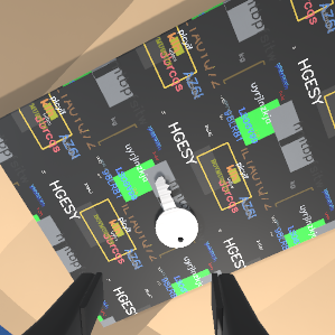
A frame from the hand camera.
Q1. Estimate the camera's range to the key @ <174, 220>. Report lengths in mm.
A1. ~245 millimeters

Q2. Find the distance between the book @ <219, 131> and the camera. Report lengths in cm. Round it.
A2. ~24 centimeters

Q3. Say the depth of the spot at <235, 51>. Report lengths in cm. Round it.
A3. ~23 centimeters

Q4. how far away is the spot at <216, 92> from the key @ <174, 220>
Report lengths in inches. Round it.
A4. ~3 inches

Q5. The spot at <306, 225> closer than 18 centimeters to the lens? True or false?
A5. false

